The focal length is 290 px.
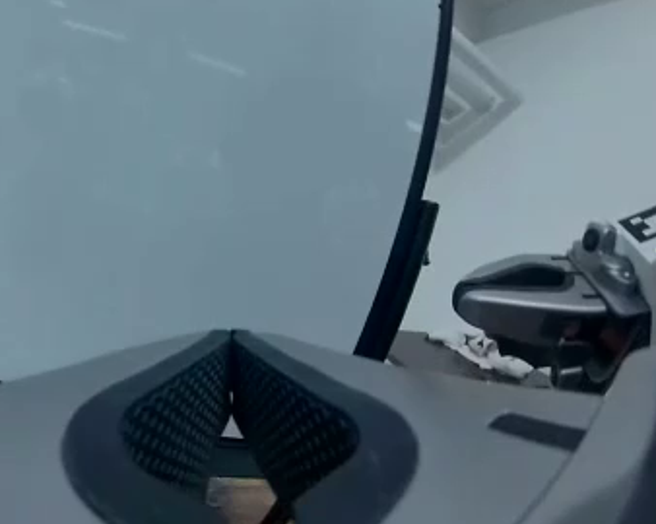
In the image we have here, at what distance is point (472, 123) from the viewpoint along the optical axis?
1.824 meters

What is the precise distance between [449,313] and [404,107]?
1739mm

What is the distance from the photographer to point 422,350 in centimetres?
123.4

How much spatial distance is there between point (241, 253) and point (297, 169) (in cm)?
9.1

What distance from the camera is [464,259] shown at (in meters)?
1.824

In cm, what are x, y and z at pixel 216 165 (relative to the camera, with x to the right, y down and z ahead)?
(-9.0, -7.9, 22.2)

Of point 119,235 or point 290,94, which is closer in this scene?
point 119,235

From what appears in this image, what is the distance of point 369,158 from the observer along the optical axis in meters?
0.288

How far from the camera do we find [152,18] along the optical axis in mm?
158

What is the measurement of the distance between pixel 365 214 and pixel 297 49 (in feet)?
0.566

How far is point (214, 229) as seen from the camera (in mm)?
237

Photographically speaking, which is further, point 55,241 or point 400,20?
point 400,20

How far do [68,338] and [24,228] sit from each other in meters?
0.112

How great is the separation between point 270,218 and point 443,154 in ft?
6.746

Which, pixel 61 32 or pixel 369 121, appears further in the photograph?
pixel 369 121

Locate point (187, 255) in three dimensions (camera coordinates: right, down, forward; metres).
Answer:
(-0.118, -0.002, 0.232)

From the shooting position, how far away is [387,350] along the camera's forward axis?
360 mm

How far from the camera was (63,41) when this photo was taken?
0.127 m

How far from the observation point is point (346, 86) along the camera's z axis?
25.7 cm

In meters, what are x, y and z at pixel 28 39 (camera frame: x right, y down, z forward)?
(-0.237, -0.180, 0.109)

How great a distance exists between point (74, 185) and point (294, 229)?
0.199 metres
